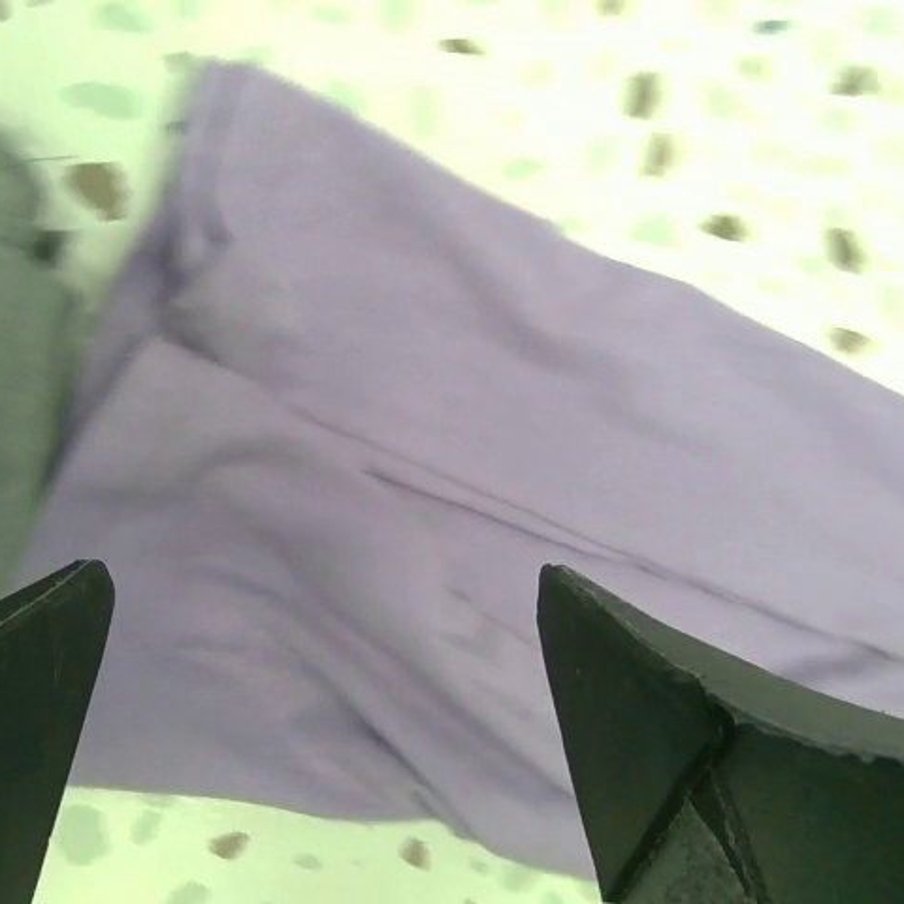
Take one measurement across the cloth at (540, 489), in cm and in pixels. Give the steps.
Actual size ≈ 21.6 cm
Endpoints: (410, 817), (629, 267)
Size in the image = sqrt((629 - 410)^2 + (817 - 267)^2) = 592 px
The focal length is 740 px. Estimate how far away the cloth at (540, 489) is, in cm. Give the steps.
Distance = focal length * actual size / size in the image = 740 * 21.6 / 592 = 27.0 cm
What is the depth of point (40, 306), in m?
0.186
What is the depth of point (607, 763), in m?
0.107
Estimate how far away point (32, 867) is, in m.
0.112
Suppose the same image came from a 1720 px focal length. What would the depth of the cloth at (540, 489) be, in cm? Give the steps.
Distance = focal length * actual size / size in the image = 1720 * 21.6 / 592 = 62.8 cm
